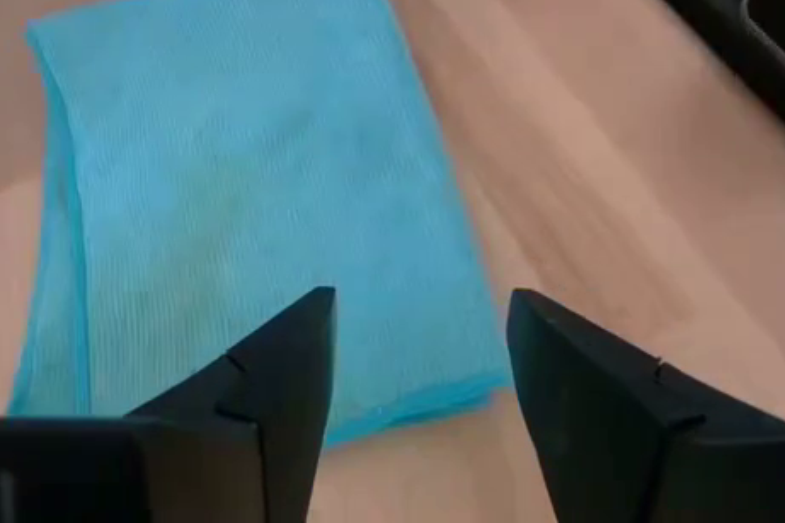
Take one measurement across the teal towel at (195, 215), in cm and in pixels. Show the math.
Physical span ≈ 16.3 cm
Edges: (40, 260), (441, 145)
Apparent span = √((441 − 40)² + (260 − 145)²) = 417 px
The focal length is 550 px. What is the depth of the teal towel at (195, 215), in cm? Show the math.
Distance = focal length × physical span ÷ apparent span = 550 × 16.3 ÷ 417 = 21.5 cm
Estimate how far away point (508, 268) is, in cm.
18.3
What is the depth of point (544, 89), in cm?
20.5
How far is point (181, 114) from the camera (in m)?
0.230
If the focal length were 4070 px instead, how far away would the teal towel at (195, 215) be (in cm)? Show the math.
Distance = focal length × physical span ÷ apparent span = 4070 × 16.3 ÷ 417 = 159.1 cm
